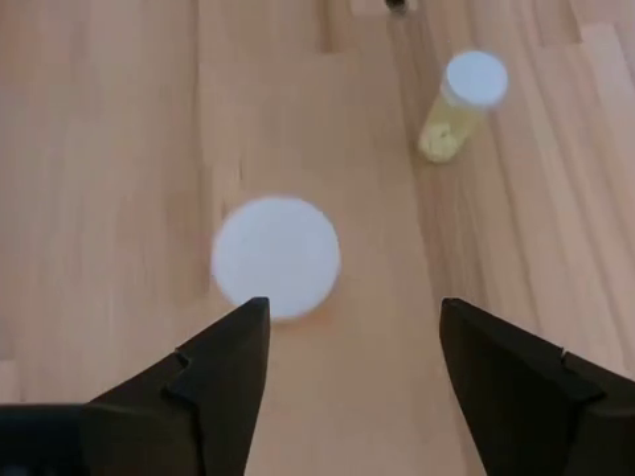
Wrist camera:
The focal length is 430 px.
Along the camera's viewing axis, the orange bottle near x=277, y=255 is 15.0 centimetres out.
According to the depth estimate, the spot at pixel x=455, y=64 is 18.4 centimetres from the camera.
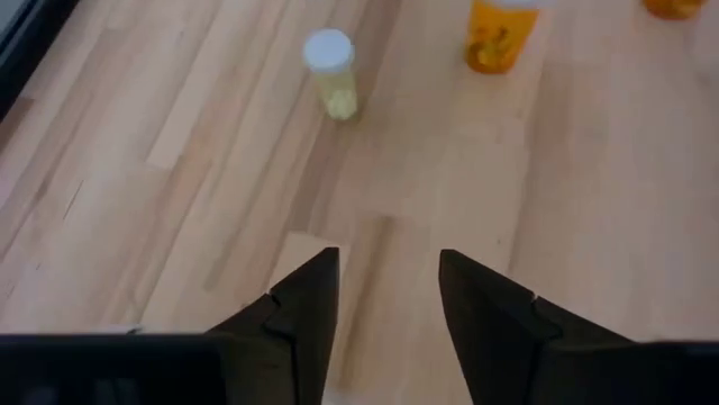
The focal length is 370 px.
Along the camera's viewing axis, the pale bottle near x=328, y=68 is 20.0 centimetres out.
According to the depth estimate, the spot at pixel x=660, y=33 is 25.3 centimetres from the camera.
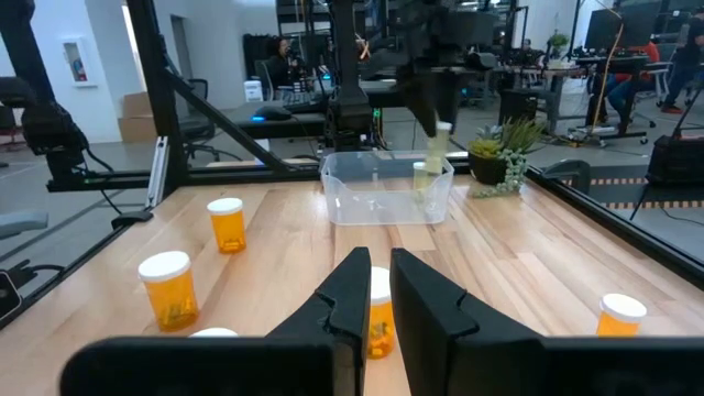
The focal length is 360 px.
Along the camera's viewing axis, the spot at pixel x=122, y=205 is 68.0 centimetres out.
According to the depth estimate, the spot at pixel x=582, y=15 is 364.6 centimetres from the camera.
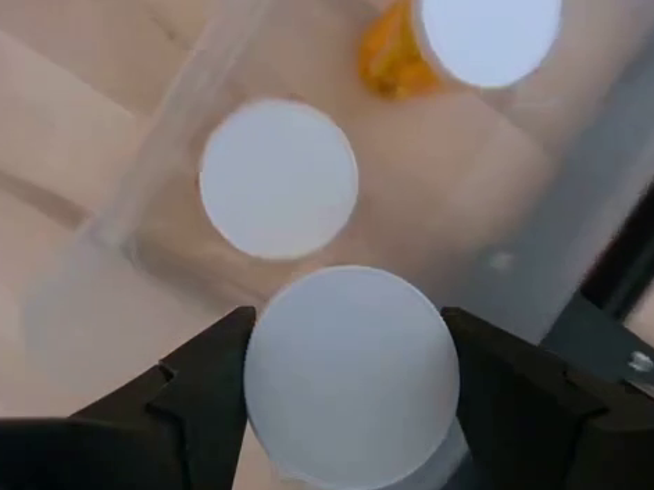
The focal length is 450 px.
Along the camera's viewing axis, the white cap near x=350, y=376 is 8.4 centimetres out.
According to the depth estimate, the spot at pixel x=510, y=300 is 23.9 centimetres from the camera.
